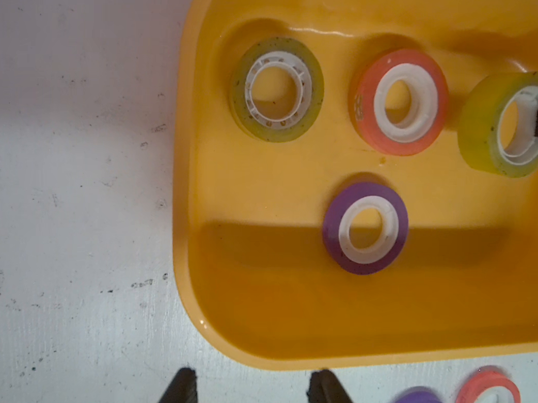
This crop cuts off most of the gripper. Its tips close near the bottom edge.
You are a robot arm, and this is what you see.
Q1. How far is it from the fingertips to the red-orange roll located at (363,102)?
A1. around 0.152 metres

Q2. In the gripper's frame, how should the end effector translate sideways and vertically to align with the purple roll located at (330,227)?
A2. 0.048 metres to the right; 0.023 metres down

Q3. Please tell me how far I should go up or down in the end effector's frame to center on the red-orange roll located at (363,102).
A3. 0.044 metres up

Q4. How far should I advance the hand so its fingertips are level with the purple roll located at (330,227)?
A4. around 0.115 metres

